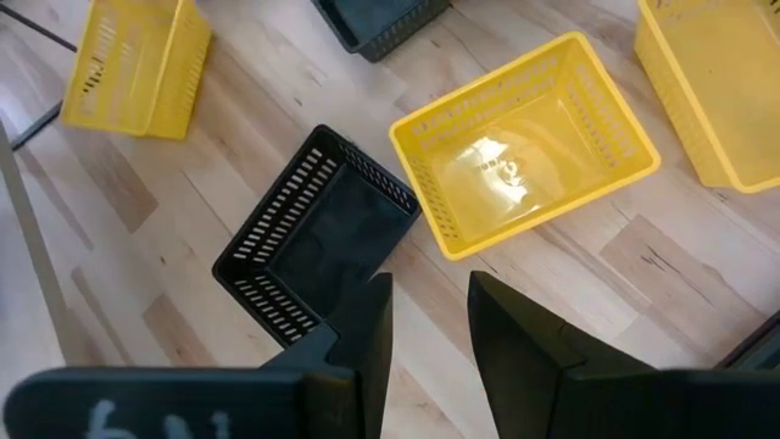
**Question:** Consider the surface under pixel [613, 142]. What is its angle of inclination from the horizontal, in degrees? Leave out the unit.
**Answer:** 81

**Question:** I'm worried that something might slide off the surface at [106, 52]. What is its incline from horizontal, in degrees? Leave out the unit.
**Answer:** 64

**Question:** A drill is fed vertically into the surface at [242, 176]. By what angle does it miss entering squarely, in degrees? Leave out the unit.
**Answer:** 0

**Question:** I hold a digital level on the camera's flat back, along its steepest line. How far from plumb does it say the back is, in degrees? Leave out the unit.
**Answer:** 73

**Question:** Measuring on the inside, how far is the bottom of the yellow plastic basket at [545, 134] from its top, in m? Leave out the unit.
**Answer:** 0.056

